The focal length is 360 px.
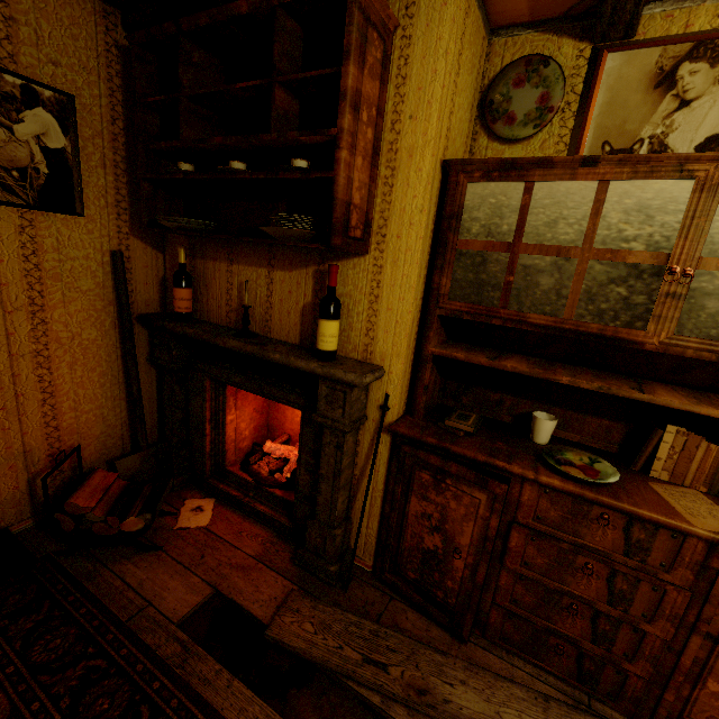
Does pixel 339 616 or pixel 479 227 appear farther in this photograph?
pixel 339 616

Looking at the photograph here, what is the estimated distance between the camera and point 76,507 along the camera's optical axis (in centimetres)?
195

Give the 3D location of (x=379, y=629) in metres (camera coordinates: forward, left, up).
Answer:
(1.73, -0.09, -1.30)

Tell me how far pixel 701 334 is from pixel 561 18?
1583 mm

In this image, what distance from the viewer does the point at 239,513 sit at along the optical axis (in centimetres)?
243

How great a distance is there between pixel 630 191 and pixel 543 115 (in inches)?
30.2

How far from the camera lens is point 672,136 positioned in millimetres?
1567

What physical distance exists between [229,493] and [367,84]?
8.14ft

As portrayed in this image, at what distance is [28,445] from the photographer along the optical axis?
2.04m

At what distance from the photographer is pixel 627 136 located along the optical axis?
1639 millimetres

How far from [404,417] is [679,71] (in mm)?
1932

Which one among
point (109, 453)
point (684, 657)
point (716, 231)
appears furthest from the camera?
point (109, 453)

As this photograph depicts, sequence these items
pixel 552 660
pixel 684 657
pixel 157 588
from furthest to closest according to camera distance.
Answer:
1. pixel 157 588
2. pixel 552 660
3. pixel 684 657

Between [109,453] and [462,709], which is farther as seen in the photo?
[109,453]

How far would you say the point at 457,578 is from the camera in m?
1.72

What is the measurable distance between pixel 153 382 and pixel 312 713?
7.12 ft

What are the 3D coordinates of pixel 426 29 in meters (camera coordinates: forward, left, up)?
(1.46, -0.27, 1.34)

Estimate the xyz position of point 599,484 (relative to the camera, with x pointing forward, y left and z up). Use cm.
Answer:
(148, -99, -52)

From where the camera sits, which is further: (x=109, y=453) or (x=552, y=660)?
(x=109, y=453)

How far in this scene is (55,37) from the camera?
5.80ft

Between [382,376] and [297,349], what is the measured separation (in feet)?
1.62

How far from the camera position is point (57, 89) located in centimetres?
180

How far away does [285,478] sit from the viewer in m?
2.54
